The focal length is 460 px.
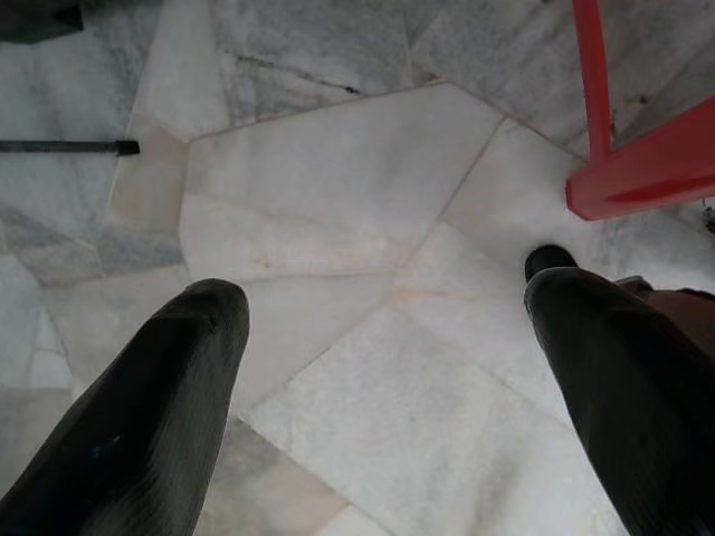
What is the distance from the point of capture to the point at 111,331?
0.804 meters

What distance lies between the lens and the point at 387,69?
2.045 feet

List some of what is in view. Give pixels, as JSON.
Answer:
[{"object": "red stool", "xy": [642, 179]}]

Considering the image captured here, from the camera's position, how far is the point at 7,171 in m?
0.819

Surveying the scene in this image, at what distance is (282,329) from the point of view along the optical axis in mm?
710

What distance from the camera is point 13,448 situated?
904mm

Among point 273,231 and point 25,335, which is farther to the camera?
point 25,335

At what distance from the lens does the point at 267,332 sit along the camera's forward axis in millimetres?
716

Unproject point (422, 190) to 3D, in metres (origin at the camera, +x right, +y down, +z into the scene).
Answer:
(0.083, -0.106, 0.632)

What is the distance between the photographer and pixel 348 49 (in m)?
0.632

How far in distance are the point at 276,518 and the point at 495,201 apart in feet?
2.046

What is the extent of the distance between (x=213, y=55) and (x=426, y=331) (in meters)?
0.521

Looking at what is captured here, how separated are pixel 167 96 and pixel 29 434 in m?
0.718

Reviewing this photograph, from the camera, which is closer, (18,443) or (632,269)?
(632,269)

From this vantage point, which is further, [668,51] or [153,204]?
[153,204]

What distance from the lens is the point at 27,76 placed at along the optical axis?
0.789 m

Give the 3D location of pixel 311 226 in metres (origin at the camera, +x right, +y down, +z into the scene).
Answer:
(-0.077, -0.060, 0.678)

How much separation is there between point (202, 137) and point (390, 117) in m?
0.297
